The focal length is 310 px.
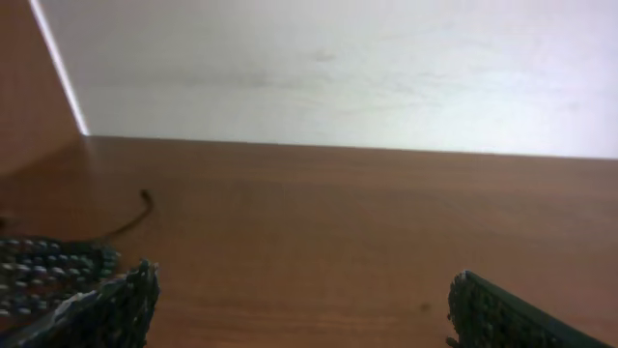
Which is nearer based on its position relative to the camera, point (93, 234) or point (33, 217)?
point (93, 234)

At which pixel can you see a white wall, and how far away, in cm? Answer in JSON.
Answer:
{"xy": [367, 67], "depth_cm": 55.5}

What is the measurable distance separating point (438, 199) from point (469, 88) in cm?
23.1

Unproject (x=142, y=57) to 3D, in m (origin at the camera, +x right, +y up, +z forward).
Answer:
(-0.314, 0.219, 0.583)

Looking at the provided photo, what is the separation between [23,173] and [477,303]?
0.683 metres

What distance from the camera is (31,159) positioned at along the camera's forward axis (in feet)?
1.809

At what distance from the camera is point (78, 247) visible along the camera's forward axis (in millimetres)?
339

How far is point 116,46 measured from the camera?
1.896 ft

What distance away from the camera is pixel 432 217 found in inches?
16.83

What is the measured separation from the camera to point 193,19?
0.544m

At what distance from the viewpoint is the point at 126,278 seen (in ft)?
0.264

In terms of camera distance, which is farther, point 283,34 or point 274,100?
point 274,100

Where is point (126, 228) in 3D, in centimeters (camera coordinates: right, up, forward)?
(-23.3, -6.9, 39.7)

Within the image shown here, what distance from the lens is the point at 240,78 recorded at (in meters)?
0.587

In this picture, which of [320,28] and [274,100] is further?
[274,100]

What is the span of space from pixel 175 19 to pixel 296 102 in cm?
25.7

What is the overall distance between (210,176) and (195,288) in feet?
0.779

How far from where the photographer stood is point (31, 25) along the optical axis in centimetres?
54.8

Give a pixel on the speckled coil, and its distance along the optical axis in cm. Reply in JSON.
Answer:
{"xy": [43, 275], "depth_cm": 30.5}
